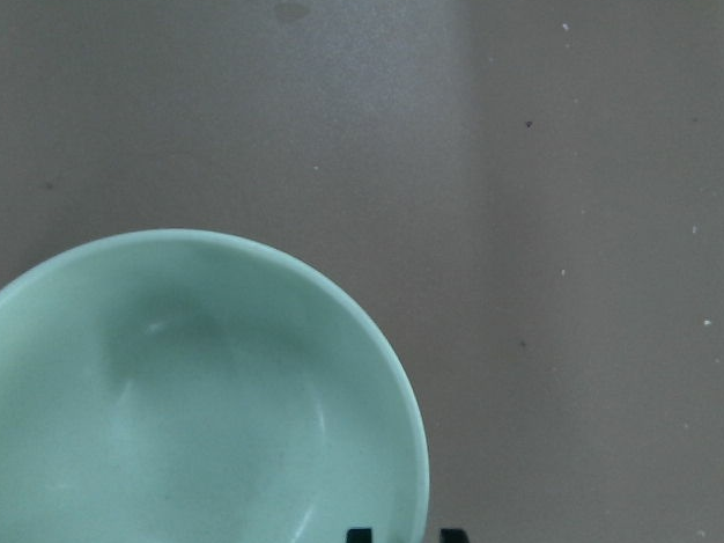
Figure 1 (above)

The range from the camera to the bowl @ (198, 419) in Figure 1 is 19.0 centimetres.
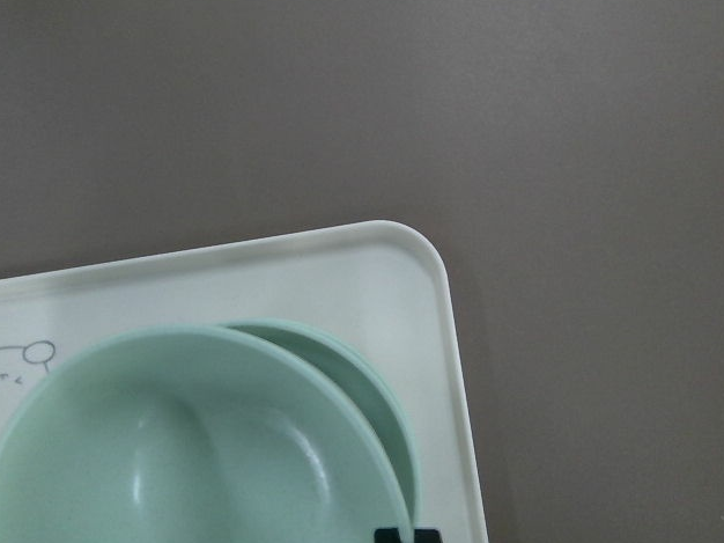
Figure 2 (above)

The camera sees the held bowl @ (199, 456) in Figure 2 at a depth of 22.3 centimetres.
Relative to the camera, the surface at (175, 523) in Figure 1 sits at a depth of 18.6 centimetres.
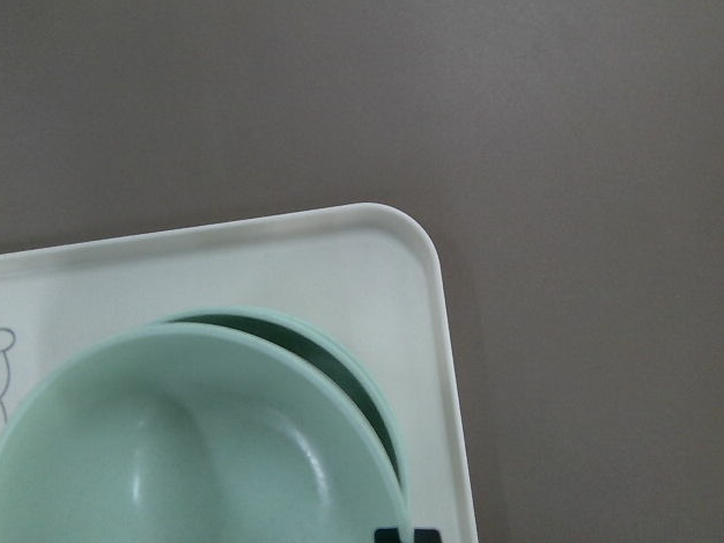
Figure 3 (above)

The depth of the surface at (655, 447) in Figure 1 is 20.7 centimetres.
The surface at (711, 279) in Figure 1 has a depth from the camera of 21.3 centimetres.
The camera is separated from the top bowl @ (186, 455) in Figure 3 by 22.1 centimetres.
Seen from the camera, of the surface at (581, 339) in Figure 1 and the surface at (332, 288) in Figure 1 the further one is the surface at (581, 339) in Figure 1.
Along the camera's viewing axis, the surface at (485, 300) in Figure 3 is 25.4 centimetres out.
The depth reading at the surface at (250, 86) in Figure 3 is 26.9 centimetres.
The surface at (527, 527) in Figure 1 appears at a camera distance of 20.1 centimetres.
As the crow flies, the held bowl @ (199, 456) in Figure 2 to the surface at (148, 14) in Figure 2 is 24.1 centimetres.
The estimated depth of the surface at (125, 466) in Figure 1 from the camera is 18.4 centimetres.
